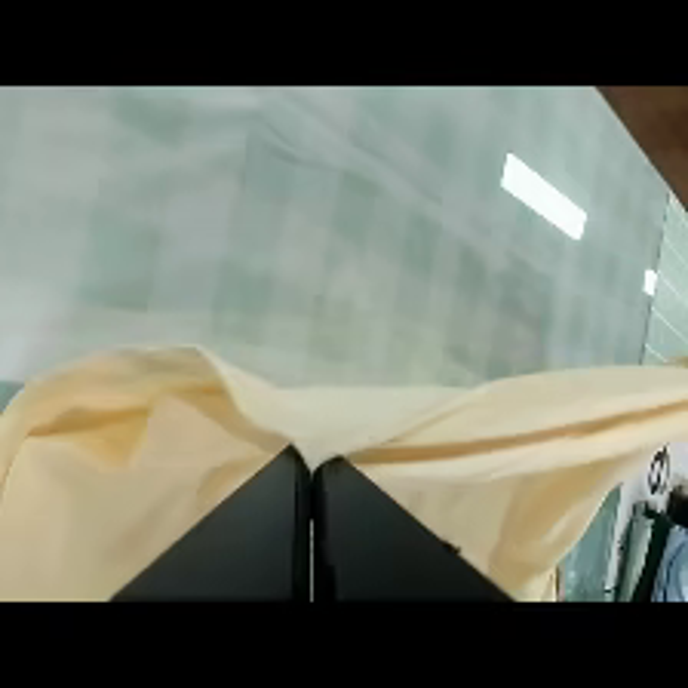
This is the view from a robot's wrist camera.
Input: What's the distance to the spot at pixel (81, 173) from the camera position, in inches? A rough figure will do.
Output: Approximately 13 in.
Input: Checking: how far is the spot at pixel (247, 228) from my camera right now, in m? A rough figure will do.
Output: 0.39 m or so.
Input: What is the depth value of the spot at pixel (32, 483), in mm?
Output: About 303 mm from the camera.
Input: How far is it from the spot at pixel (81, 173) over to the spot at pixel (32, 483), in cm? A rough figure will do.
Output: The distance is about 13 cm.
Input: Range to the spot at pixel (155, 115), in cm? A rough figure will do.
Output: Its depth is about 34 cm.
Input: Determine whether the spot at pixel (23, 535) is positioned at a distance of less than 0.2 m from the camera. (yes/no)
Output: No.
